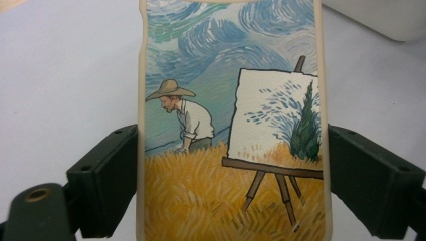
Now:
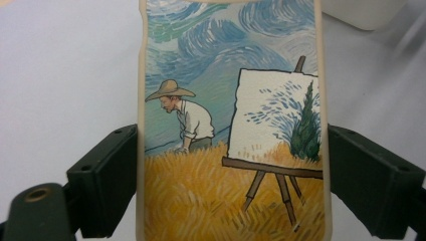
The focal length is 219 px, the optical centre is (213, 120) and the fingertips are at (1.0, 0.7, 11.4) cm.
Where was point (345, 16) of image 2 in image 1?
[377, 26]
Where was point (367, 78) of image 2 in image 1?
[398, 89]
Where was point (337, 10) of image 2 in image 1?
[367, 18]
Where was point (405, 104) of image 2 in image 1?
out of view
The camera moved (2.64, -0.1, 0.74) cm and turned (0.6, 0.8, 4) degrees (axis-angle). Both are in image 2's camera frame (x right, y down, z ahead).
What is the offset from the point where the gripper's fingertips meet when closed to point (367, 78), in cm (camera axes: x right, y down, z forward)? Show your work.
Match in image 1: (398, 89)
Lens distortion: small
Without the rotation = (398, 89) rotated by (-0.6, -0.8, -4) degrees = (390, 79)
Parallax in x = 390 - 367 = 23 px
Pixels from centre = 390 - 213 = 177 px
Depth = (focal length * move right - pixels from centre * move ahead) / parallax = (219 * 2.64 - 177 * 0.74) / 23 = (578.16 - 130.98) / 23 = 447.18 / 23 = 19.4 cm
Right of the camera ~ 13.8 cm
Down from the camera ~ -3.8 cm
Offset = (right, down, depth) - fingertips = (13.8, -3.8, 19.4) - (1.0, 0.7, 11.4) = (12.8, -4.5, 8.0) cm
Would closing now pinch that exact spot? no
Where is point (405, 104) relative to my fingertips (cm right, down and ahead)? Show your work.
Match in image 1: out of view, so can't triangulate
Depth by eye ~ 18.4 cm
Right of the camera ~ 16.4 cm
Down from the camera ~ -1.3 cm
Offset = (right, down, depth) - fingertips = (16.4, -1.3, 18.4) - (1.0, 0.7, 11.4) = (15.4, -2.0, 7.0) cm
Would closing now pinch that exact spot? no
